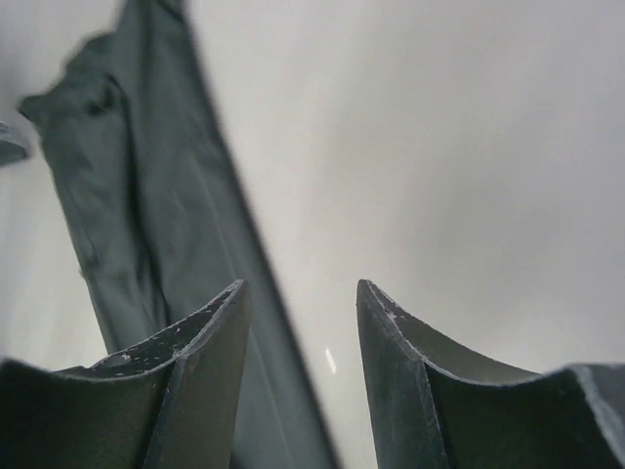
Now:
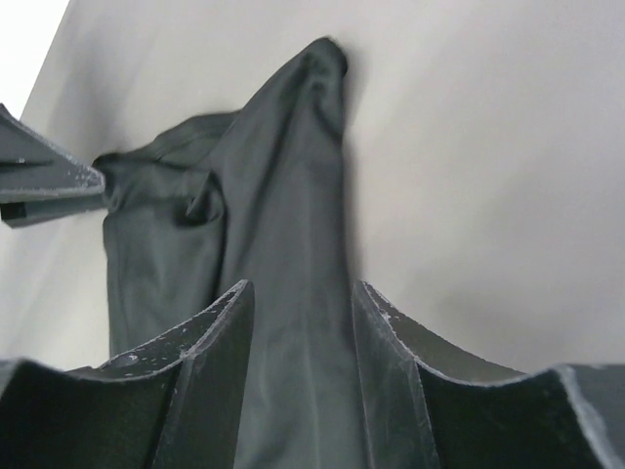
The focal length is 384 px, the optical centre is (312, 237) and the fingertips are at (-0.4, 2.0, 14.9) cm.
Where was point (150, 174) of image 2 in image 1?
[65, 94]
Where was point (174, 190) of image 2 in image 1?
[84, 96]
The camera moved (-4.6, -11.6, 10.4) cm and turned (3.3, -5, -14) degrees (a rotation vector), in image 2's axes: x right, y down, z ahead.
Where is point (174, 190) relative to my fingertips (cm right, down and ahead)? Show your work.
Match in image 1: (84, 96)
Lens distortion: small
Without the rotation = (84, 96) rotated by (-3.3, 5, 14) degrees = (166, 82)
Parallax in y = 82 - 190 = -108 px
Pixels from centre = 82 - 237 = -155 px
Depth = (focal length * move down - pixels from centre * move ahead) / parallax = (384 * (-11.6) - (-155) * 10.4) / (-108) = (-4454.4 - (-1612)) / (-108) = -2842.4 / (-108) = 26.3 cm
Right of the camera = (x - centre x) * depth / focal length = (174 - 312) * 26.3 / 384 = -9.5 cm
Down from the camera = (y - centre y) * depth / focal length = (190 - 237) * 26.3 / 384 = -3.2 cm
From the fingertips = (right, down, depth) - fingertips = (-9.5, -3.2, 26.3) - (-0.4, 2.0, 14.9) = (-9.1, -5.2, 11.4) cm
Between the fingers? no
